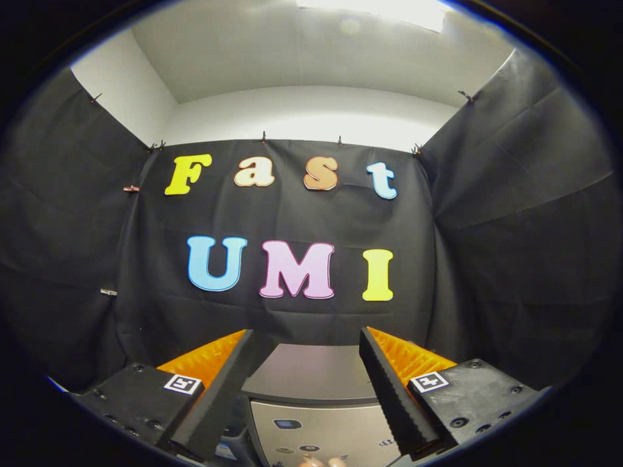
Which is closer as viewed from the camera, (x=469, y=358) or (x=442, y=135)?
(x=469, y=358)

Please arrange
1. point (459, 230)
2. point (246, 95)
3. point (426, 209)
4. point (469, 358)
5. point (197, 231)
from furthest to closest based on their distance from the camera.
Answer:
point (246, 95)
point (426, 209)
point (197, 231)
point (459, 230)
point (469, 358)

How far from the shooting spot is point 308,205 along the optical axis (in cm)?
113.8

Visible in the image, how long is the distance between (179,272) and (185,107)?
2.263 metres

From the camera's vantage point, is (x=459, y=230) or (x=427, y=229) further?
(x=427, y=229)

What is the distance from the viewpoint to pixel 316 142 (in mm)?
1290

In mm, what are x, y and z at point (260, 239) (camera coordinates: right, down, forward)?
(-253, 35, 1057)

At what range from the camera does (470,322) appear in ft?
2.405

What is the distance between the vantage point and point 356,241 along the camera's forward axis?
109.3 cm

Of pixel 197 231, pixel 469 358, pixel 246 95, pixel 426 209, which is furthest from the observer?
pixel 246 95

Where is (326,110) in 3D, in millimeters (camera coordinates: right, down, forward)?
(142, -1284, 1686)

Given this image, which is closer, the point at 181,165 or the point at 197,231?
the point at 197,231

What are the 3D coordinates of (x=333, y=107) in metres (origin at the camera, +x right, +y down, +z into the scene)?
(0.208, -1.359, 1.715)

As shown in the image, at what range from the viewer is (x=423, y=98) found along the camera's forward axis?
6.469 feet

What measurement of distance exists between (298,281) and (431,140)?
1303 millimetres

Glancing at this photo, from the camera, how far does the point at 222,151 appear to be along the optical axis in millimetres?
1215

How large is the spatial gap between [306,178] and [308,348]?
0.981 metres

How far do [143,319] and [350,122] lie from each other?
2184 millimetres

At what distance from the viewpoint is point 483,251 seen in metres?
0.758

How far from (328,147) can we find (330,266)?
2.755 feet

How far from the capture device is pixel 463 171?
2.949ft

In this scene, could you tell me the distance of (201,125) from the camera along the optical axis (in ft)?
5.442

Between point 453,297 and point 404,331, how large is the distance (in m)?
0.315
